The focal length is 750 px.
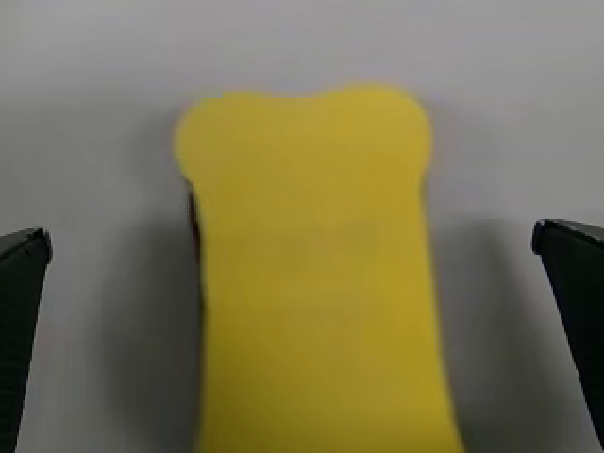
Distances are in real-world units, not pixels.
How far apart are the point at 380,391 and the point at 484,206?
0.040m

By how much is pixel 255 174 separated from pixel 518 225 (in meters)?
0.043

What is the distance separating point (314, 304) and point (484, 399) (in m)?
0.031

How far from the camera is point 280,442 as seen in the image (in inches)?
3.66

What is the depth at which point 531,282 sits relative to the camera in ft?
0.386

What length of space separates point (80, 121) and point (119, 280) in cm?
3.0

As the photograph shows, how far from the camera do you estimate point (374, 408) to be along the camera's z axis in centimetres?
9.5

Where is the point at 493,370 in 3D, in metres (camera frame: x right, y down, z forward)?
(0.027, 0.021, 0.113)

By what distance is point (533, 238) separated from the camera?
116 mm

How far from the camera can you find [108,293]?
11.5cm

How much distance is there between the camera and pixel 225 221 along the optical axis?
0.103 meters

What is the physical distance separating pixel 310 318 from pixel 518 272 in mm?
37

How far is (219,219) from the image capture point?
10.3 cm

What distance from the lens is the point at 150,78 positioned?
0.129 meters

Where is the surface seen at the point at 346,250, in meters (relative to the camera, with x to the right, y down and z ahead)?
(0.006, 0.003, 0.103)

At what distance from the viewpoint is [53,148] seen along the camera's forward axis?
123mm

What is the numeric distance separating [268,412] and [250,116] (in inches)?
1.68

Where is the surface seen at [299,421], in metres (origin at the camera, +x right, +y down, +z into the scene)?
(-0.001, 0.024, 0.094)
